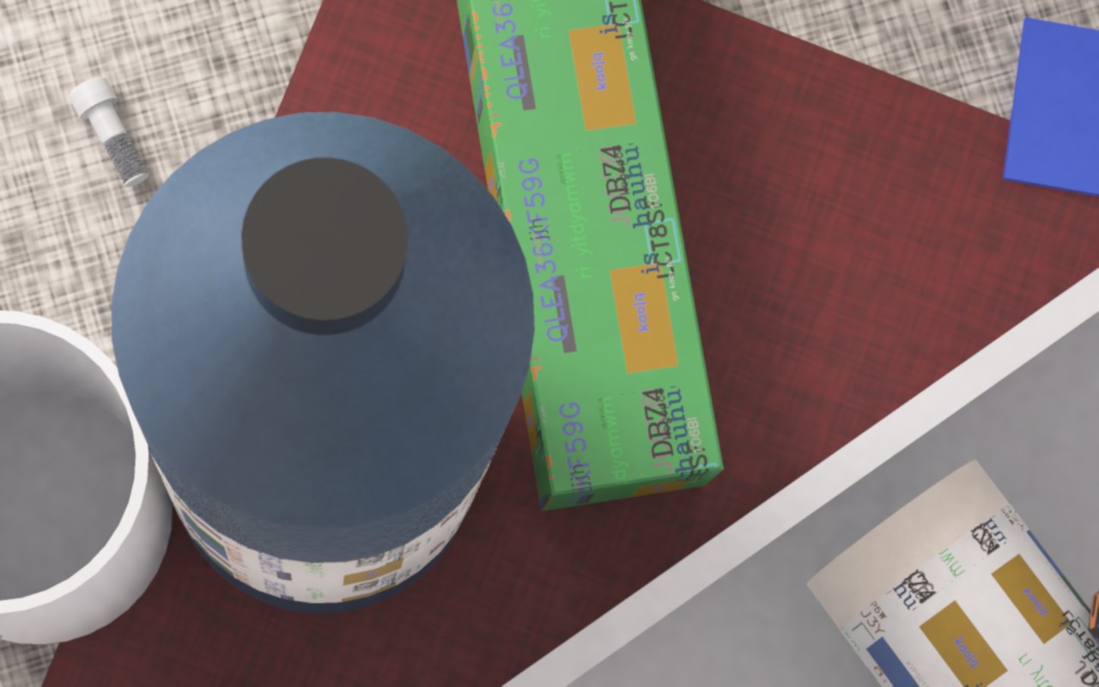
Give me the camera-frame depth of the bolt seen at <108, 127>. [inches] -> 31.8
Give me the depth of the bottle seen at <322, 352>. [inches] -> 20.6
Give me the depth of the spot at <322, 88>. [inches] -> 32.5
